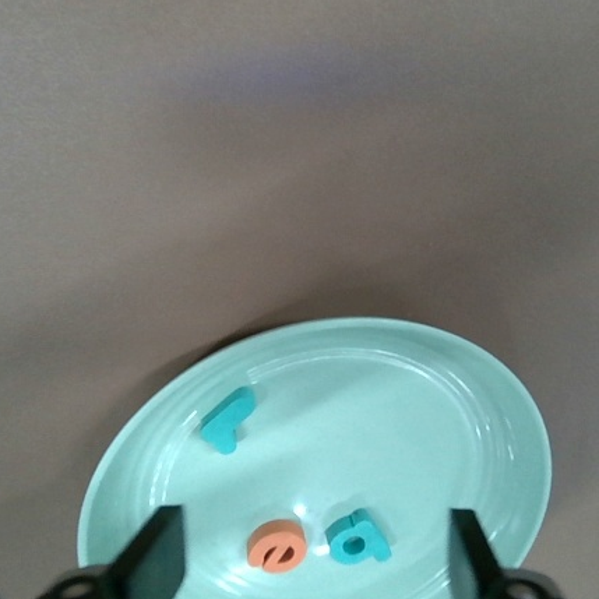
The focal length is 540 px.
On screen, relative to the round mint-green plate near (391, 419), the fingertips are lower.
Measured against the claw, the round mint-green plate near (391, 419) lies right.
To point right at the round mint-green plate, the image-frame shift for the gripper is up.
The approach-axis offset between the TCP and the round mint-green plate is 0.074 m.
